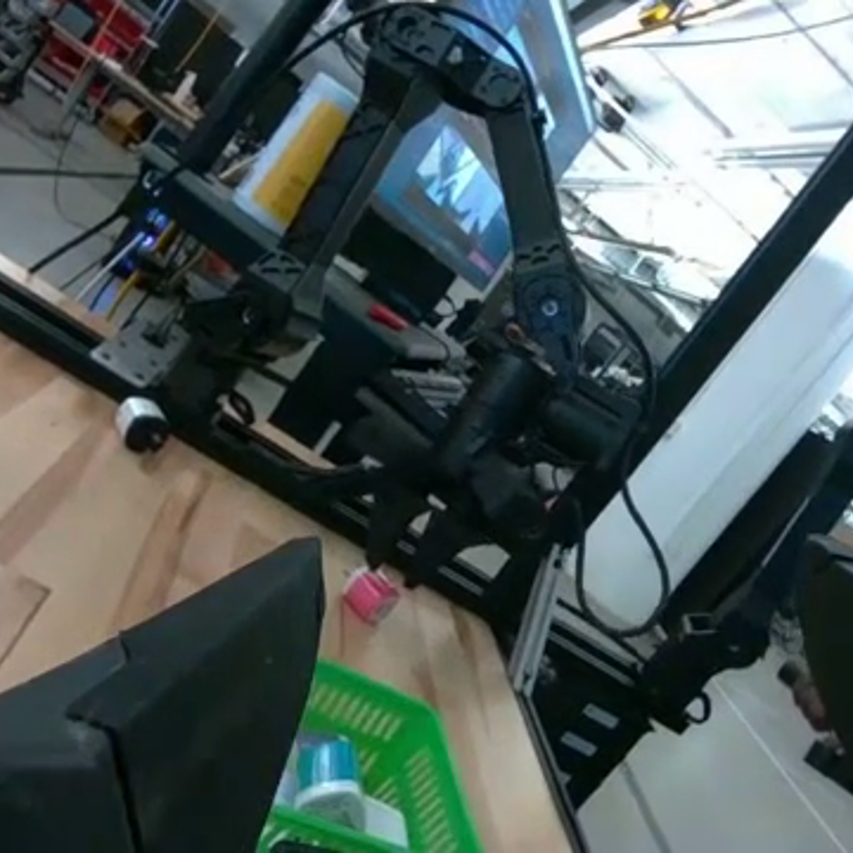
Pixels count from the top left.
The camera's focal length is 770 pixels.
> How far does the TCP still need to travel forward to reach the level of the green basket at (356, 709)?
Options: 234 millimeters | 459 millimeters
234 millimeters
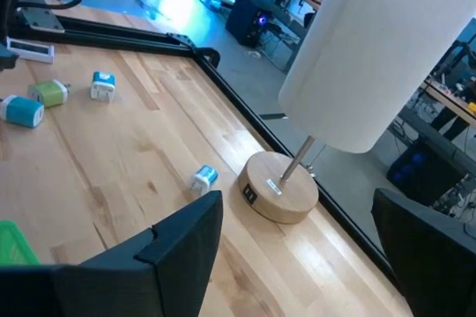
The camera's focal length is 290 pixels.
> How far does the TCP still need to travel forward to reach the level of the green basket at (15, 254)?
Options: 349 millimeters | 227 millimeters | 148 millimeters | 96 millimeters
96 millimeters
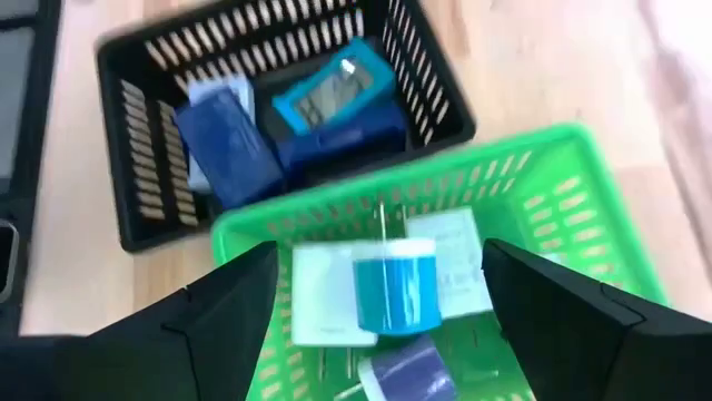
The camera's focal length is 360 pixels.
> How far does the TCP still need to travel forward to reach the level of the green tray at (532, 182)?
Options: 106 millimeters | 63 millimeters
63 millimeters
